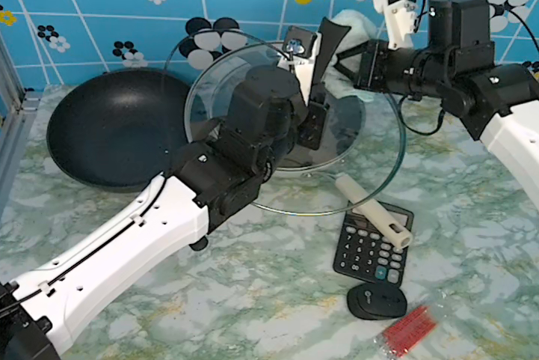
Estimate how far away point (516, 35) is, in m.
1.14
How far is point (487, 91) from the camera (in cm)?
57.1
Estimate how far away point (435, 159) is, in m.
1.12
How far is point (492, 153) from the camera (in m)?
0.58
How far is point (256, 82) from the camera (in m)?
0.56
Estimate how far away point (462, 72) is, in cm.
62.1
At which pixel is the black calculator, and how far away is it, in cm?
(366, 239), 97.5 cm
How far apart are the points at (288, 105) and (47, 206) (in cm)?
67.6
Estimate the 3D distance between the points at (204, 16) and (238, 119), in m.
0.62
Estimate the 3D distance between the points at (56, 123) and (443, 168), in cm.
77.4
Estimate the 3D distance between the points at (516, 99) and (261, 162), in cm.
27.4
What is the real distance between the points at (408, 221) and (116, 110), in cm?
63.7
